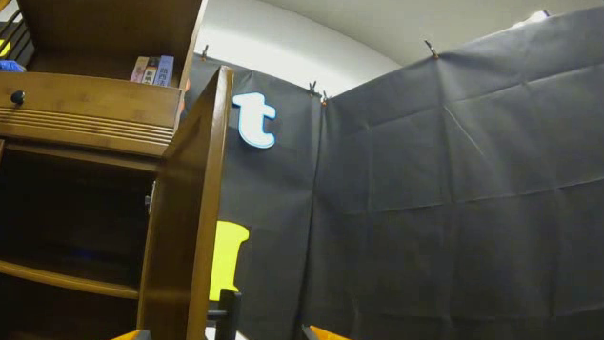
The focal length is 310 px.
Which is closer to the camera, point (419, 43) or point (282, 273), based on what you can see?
point (282, 273)

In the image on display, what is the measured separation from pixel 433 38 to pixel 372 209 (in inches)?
83.28

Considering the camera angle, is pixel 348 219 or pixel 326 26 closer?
pixel 348 219

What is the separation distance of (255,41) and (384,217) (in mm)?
1449

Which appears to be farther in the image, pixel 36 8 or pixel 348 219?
pixel 348 219

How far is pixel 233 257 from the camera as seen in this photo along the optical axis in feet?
3.35

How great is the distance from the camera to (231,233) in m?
1.04

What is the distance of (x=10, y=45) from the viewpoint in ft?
1.71

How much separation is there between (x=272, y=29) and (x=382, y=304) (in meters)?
1.93

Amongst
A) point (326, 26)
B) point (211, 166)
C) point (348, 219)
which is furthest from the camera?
point (326, 26)

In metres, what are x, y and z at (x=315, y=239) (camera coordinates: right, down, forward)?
(0.061, 0.304, 1.173)

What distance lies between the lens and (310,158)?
1.32m

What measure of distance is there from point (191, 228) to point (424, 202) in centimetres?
86.2

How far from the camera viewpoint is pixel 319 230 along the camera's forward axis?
1180mm

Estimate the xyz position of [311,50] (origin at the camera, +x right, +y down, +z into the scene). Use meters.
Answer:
(0.107, -0.956, 2.030)

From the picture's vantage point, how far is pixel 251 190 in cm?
113.0

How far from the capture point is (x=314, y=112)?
143.7 cm

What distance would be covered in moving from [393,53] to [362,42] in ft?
1.08

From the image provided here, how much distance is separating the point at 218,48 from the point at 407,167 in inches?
41.36

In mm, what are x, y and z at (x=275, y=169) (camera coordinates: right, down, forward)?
(-103, -4, 1213)

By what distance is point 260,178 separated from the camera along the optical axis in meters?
1.17

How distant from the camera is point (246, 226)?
1.08m

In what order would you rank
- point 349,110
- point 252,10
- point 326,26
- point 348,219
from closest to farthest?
point 348,219 → point 349,110 → point 252,10 → point 326,26
